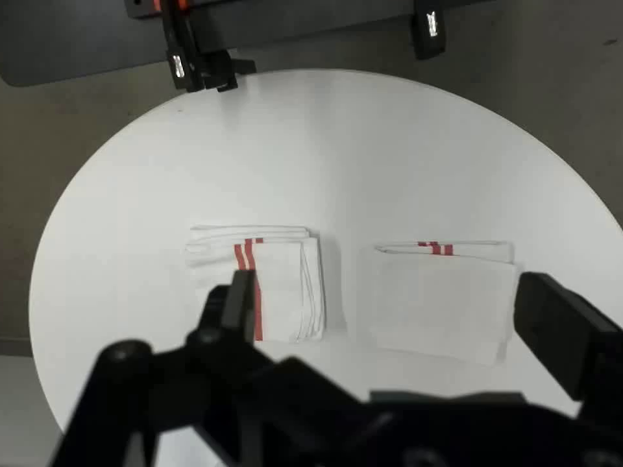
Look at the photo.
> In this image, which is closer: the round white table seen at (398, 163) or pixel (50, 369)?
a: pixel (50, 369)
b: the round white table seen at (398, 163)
b
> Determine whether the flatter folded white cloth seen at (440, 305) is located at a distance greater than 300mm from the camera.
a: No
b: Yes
b
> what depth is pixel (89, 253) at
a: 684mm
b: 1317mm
a
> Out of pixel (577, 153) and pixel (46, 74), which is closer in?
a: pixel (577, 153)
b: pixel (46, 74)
b
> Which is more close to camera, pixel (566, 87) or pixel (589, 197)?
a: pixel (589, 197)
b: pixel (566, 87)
a
